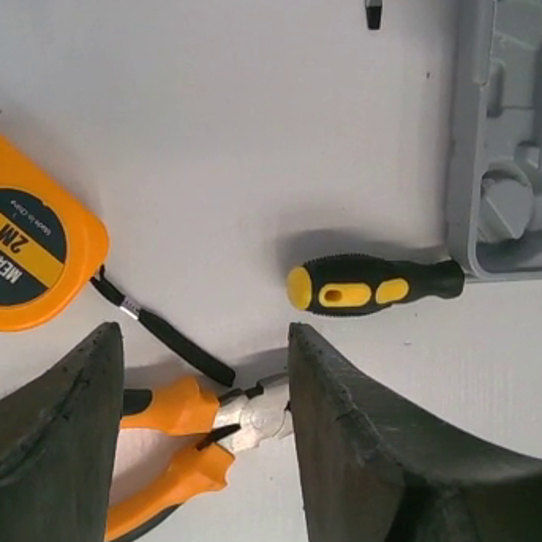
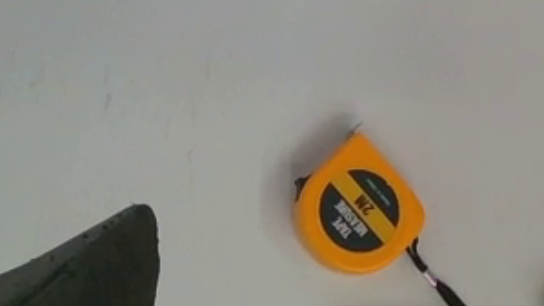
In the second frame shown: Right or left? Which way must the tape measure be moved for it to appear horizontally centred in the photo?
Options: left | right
left
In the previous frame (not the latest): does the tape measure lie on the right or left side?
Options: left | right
left
